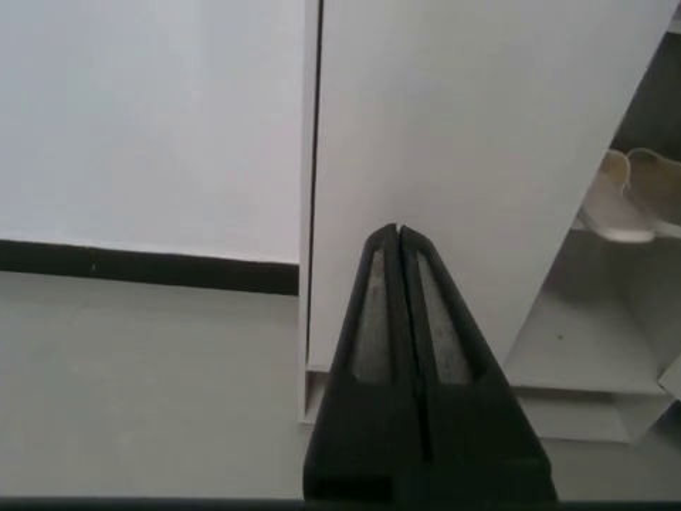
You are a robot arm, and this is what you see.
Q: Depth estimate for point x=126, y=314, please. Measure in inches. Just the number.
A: 30
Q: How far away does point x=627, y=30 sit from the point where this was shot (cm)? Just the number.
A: 30
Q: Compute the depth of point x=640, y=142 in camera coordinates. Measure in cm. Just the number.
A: 62
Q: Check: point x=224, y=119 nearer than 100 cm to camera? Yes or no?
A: yes
